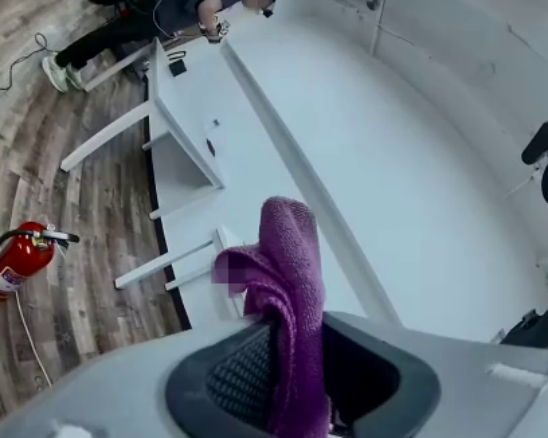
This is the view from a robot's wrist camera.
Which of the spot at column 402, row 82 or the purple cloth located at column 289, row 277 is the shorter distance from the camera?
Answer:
the purple cloth located at column 289, row 277
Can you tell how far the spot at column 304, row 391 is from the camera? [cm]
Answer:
8.6 cm
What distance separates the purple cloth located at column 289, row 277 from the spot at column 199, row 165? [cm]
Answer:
145.3 cm
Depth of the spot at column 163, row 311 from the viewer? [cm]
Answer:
128.9 cm
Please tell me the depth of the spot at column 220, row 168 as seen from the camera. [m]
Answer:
1.804 m
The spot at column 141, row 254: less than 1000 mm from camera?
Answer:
no
